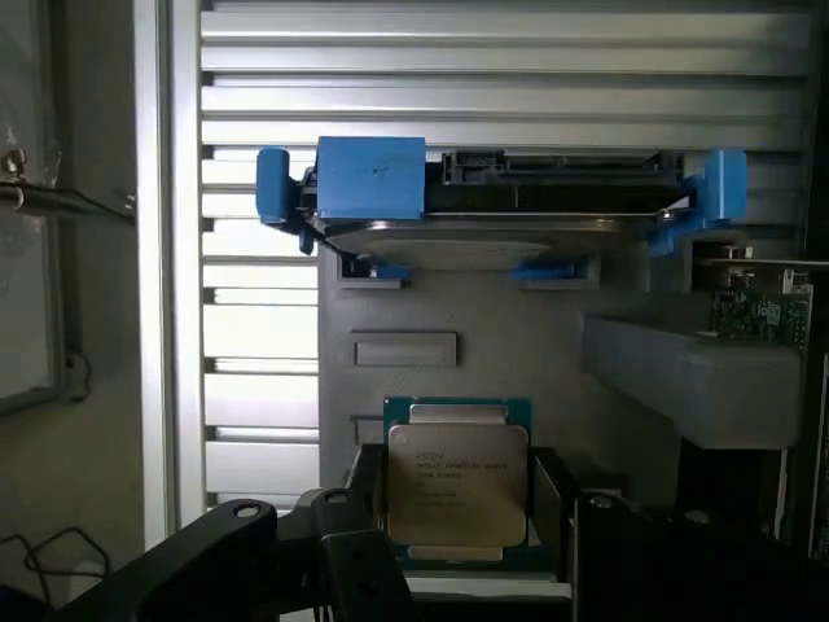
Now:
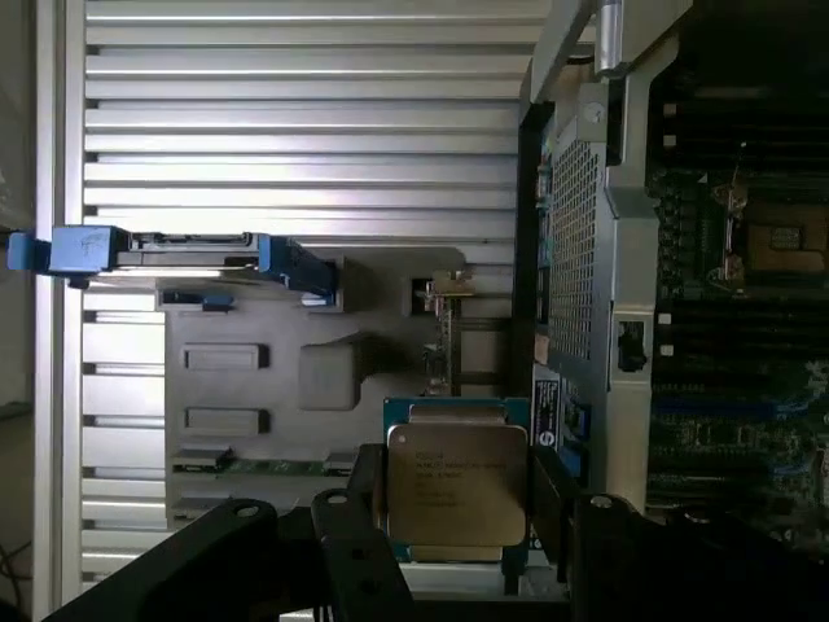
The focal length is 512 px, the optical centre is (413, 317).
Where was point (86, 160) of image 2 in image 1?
[202, 83]
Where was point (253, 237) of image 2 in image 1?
[668, 161]
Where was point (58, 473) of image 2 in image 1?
[173, 497]
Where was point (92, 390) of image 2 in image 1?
[216, 393]
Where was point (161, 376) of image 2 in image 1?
[311, 374]
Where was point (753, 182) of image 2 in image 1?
out of view
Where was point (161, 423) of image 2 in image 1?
[312, 436]
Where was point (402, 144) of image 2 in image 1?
[640, 63]
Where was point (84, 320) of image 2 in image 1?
[204, 301]
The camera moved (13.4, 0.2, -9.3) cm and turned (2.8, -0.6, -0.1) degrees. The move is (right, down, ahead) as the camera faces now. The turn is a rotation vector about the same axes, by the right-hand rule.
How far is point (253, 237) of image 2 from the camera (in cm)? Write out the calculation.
Match in image 1: (668, 161)
Lens distortion: small
Without the rotation = (668, 161) rotated by (-2.8, 0.6, 0.1) degrees = (671, 188)
Disparity in x = 671 - 253 = 418 px
Pixels from centre = 671 - 413 = 258 px
Depth = (focal length * move right - pixels from centre * move ahead) / disparity = (512 * 13.4 - 258 * (-9.3)) / 418 = (6860.8 - (-2399.4)) / 418 = 9260.2 / 418 = 22.2 cm
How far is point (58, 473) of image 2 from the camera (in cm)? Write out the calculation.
Match in image 1: (173, 497)
Lens distortion: small
Without the rotation = (173, 497) rotated by (-2.8, 0.6, 0.1) degrees = (175, 524)
Disparity in x = 175 - 58 = 117 px
Pixels from centre = 175 - 413 = -238 px
Depth = (focal length * move right - pixels from centre * move ahead) / disparity = (512 * 13.4 - (-238) * (-9.3)) / 117 = (6860.8 - 2213.4) / 117 = 4647.4 / 117 = 39.7 cm
